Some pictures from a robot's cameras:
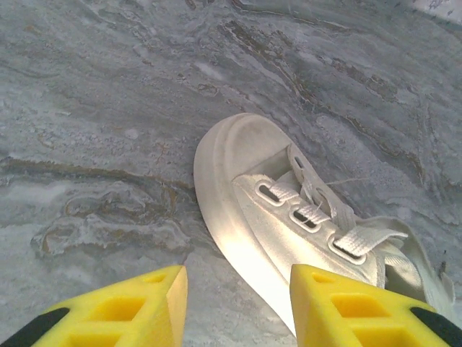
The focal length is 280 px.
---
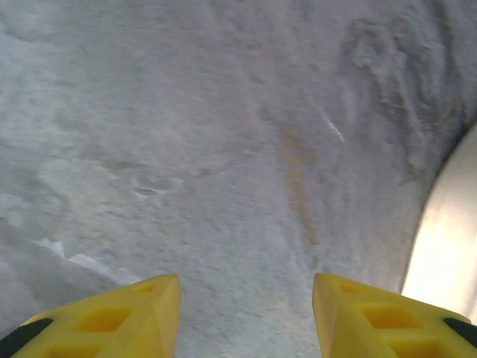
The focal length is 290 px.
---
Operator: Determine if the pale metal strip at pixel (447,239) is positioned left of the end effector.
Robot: no
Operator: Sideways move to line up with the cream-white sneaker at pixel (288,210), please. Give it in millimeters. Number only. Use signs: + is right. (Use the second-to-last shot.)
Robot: 36
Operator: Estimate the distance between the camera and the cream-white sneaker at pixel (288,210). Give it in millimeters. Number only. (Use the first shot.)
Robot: 200
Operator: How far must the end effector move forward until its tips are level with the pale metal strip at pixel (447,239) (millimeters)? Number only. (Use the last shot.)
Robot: 82
